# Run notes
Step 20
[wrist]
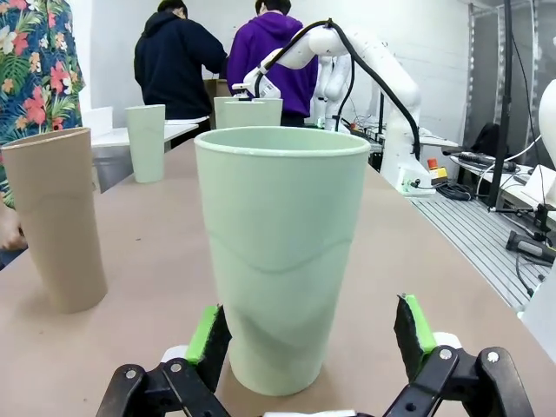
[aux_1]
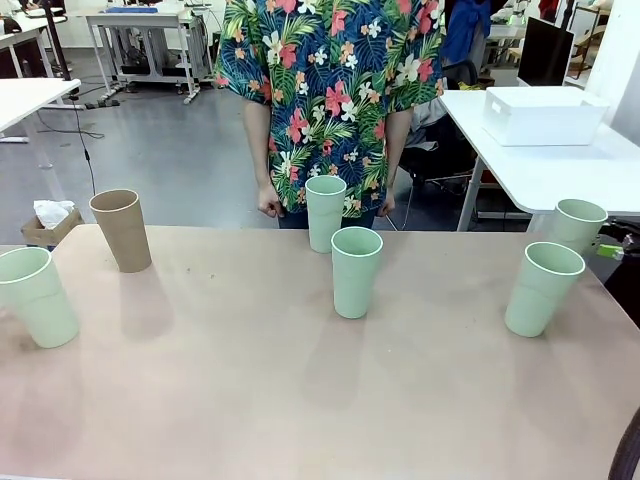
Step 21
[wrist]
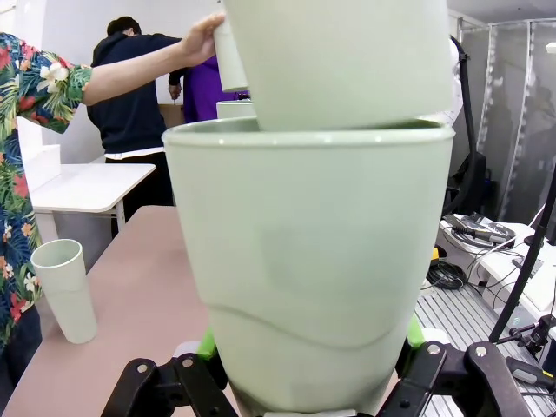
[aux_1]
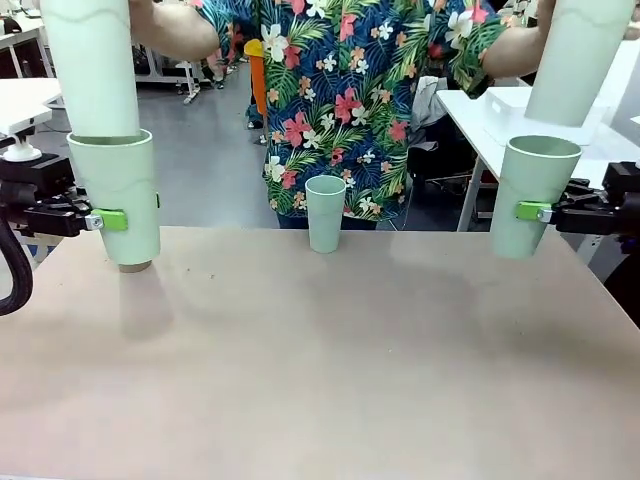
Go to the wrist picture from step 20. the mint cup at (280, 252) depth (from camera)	0.14 meters
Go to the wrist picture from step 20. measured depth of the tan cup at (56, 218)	0.21 meters
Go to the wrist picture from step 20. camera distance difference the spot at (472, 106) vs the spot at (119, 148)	2.10 meters
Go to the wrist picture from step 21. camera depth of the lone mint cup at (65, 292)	0.38 meters
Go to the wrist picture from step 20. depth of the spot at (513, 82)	2.57 meters
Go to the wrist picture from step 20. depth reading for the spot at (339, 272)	0.17 meters
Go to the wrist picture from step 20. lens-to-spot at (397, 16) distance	3.14 meters
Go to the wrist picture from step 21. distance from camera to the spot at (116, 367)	0.40 meters
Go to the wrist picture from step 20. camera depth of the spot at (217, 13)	3.12 meters
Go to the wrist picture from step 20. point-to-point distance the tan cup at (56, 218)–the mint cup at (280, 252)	0.20 meters
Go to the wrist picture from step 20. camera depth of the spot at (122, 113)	2.15 meters
